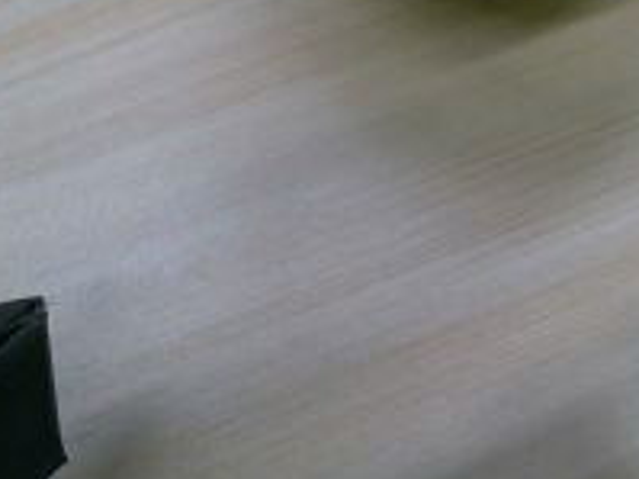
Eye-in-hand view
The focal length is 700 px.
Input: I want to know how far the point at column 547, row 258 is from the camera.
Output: About 0.123 meters.
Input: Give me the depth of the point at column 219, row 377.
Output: About 0.120 meters.
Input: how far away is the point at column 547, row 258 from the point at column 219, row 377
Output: About 0.061 meters.
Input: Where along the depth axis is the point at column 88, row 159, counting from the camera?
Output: About 0.133 meters.
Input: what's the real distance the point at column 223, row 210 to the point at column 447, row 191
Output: About 0.041 meters.
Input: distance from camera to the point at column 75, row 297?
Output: About 0.125 meters.
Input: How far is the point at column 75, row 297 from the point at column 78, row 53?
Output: About 0.050 meters.
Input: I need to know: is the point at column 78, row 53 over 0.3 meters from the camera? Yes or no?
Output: No.
